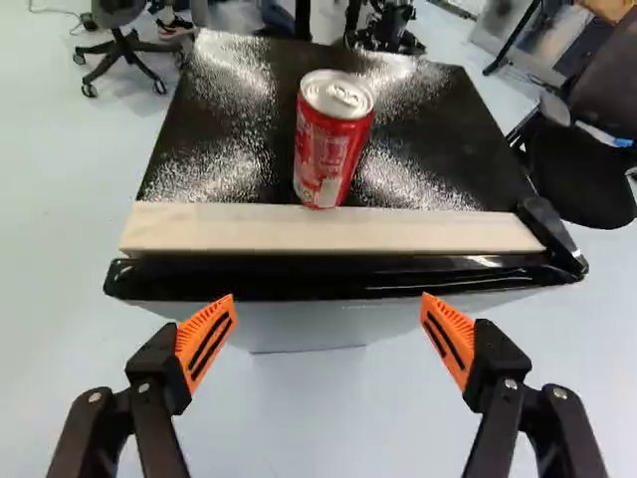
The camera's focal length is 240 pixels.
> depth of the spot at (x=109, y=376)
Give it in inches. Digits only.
31.1
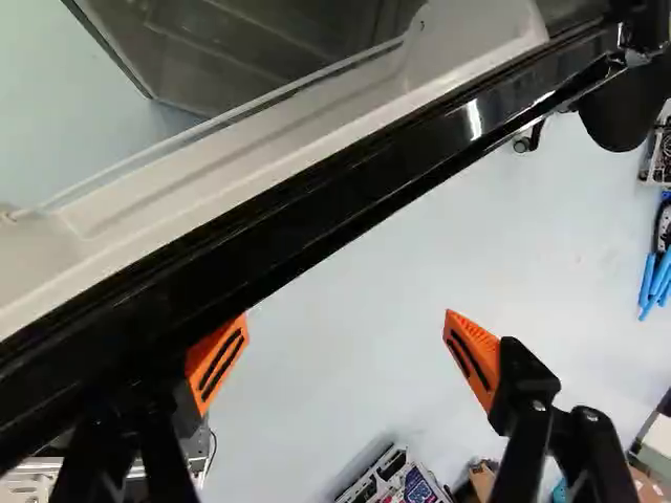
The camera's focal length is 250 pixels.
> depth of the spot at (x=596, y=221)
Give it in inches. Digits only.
70.0
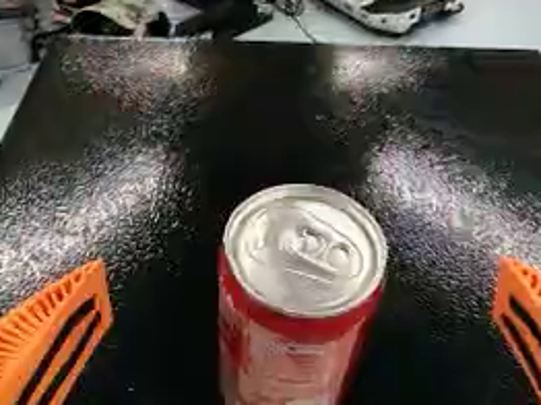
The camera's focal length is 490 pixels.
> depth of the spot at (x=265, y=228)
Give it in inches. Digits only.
6.5
